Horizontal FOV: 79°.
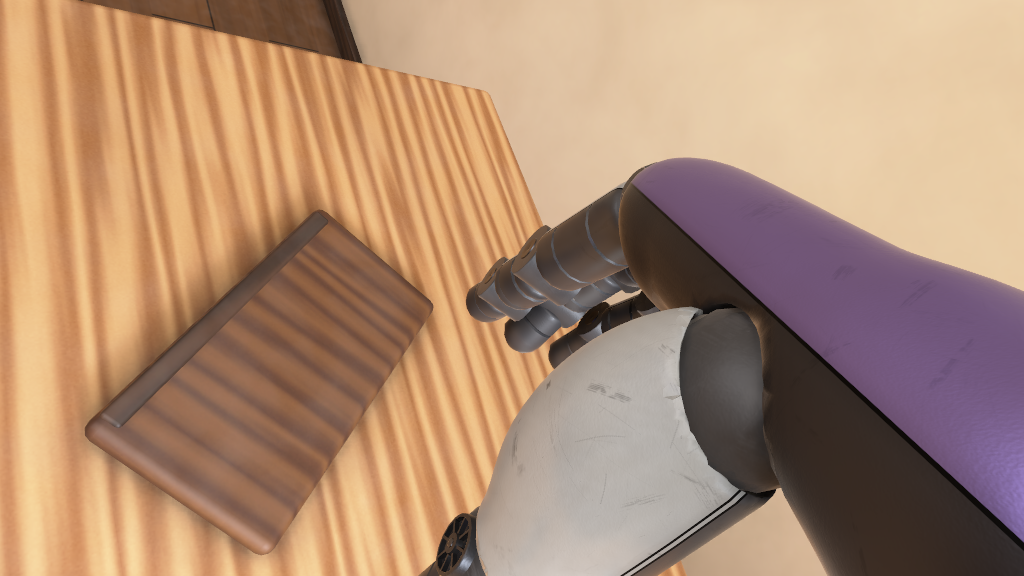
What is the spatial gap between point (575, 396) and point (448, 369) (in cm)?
40.9

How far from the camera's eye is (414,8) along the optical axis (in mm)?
1567

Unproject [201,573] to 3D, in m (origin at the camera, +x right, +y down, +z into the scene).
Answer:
(-0.181, 0.166, 0.360)

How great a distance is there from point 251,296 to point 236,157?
13.7cm

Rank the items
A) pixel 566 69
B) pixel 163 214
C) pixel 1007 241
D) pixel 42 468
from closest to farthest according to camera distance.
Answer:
pixel 42 468 < pixel 163 214 < pixel 1007 241 < pixel 566 69

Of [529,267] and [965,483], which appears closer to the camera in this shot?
[965,483]

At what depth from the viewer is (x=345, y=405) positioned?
0.443m

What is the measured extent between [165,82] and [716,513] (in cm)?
53.1

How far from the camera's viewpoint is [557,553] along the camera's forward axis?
139 mm

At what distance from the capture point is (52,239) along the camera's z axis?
393 mm

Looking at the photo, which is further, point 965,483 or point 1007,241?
point 1007,241

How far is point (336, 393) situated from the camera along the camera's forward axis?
1.454 ft

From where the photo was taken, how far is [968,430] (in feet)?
0.267

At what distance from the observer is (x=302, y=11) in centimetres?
179.7

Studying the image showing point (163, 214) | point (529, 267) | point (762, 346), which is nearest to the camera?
point (762, 346)

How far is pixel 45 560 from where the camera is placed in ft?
1.055

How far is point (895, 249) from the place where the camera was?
0.390ft

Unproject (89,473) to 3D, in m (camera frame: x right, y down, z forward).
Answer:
(-0.239, 0.105, 0.350)

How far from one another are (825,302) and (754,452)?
31 mm

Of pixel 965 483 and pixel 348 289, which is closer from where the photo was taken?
pixel 965 483

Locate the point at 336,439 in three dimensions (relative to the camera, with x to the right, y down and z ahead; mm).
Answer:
(-121, 105, 428)

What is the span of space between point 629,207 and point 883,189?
2.562 feet

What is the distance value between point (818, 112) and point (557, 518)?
90.2 centimetres
